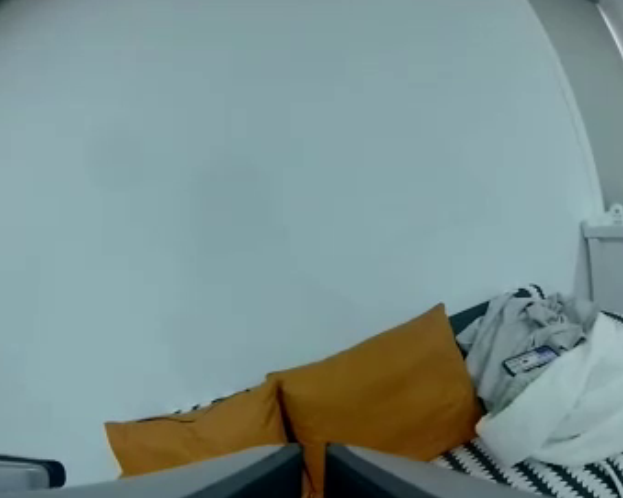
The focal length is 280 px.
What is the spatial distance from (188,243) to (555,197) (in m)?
1.347

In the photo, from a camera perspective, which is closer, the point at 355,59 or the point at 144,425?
the point at 144,425

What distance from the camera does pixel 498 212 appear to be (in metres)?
0.875

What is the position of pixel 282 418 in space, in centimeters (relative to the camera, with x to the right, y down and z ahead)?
(-7.6, 41.2, 59.7)

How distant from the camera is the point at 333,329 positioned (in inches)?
30.77

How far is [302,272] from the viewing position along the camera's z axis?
78.6 cm

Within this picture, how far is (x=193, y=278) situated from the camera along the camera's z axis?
753mm

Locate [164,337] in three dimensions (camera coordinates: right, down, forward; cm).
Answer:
(-43.4, 24.3, 73.0)

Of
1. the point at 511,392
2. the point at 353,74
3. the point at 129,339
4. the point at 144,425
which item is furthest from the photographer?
the point at 353,74

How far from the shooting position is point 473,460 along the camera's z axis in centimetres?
49.3

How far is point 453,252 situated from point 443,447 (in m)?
0.588

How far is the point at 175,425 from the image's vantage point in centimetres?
58.0

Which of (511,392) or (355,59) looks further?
(355,59)

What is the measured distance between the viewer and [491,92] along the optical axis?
908 millimetres

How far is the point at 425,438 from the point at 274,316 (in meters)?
0.526

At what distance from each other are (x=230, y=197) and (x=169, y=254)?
234 millimetres

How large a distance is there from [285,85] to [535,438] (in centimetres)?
112.0

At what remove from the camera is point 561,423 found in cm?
38.2

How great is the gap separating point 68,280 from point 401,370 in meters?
1.009

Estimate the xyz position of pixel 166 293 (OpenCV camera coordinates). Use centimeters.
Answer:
(-41.7, 11.4, 74.1)

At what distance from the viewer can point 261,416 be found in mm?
562

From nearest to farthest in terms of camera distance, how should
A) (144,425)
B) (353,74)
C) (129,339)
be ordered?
(144,425) < (129,339) < (353,74)

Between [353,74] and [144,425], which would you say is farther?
[353,74]
